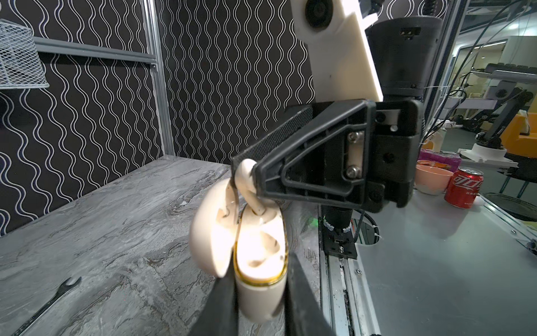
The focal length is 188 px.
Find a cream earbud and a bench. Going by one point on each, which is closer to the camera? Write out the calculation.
Cream earbud: pixel (246, 175), depth ≈ 9.1 cm
Bench: pixel (101, 232), depth ≈ 45.2 cm
Depths: 9.1 < 45.2
Closer to the camera: cream earbud
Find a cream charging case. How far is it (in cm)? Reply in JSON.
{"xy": [259, 300], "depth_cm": 6.6}
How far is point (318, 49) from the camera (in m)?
0.14
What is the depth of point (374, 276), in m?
0.38
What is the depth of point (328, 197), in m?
0.12
